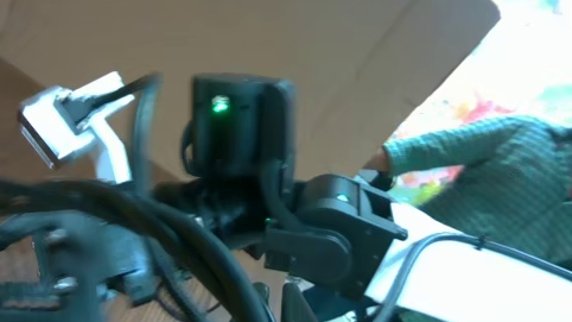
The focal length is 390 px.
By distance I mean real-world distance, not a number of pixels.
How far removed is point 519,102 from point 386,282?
7.697ft

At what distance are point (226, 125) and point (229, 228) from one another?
69 mm

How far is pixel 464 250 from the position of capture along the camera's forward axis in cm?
24.6

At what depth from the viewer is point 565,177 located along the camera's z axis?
81.0 cm

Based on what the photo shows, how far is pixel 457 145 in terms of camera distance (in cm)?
89.0

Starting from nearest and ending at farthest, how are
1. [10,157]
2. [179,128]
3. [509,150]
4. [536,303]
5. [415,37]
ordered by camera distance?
1. [536,303]
2. [10,157]
3. [415,37]
4. [179,128]
5. [509,150]

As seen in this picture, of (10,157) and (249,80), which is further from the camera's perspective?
(10,157)

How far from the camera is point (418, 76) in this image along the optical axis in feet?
2.376

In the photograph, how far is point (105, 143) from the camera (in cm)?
22.6

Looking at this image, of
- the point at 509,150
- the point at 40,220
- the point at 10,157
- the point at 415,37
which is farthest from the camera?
the point at 509,150

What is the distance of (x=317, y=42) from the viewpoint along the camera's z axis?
72.0 centimetres

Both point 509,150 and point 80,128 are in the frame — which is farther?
point 509,150

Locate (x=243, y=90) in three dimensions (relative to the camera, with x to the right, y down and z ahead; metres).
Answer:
(-0.027, -0.044, 0.244)

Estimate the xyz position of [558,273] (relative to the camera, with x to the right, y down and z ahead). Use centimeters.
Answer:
(17.7, 7.3, 25.0)

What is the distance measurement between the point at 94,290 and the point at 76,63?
74.1 cm

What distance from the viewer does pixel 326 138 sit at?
0.788m

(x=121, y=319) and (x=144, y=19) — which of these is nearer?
(x=121, y=319)

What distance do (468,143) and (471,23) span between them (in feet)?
0.993

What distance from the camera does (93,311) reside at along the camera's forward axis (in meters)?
0.164

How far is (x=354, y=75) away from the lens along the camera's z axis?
736mm

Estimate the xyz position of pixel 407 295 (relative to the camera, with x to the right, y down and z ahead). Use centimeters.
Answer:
(7.8, 8.6, 24.6)

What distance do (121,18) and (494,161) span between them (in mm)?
847

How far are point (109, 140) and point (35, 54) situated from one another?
0.708m
